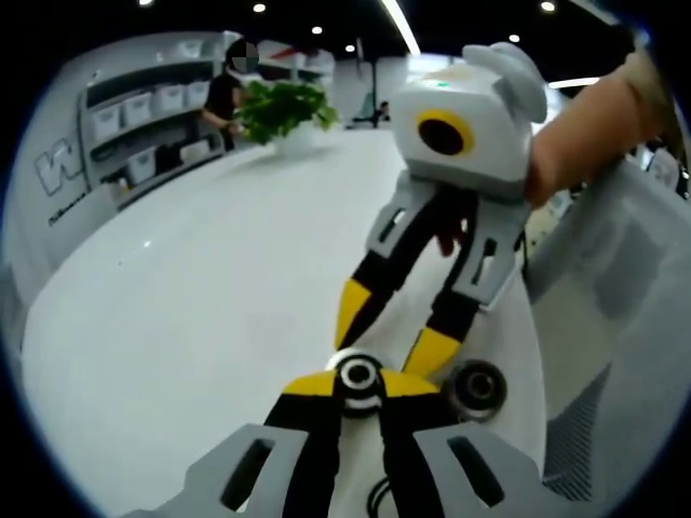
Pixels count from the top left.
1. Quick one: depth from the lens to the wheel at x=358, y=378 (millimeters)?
123 millimeters
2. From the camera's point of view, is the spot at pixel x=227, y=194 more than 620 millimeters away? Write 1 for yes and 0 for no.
0
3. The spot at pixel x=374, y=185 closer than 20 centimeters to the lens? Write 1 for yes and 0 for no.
0
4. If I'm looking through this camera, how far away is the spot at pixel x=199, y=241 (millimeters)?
289 millimeters
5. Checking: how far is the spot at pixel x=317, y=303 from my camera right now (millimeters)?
193 millimeters
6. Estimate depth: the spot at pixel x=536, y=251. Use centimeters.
21.6 centimeters
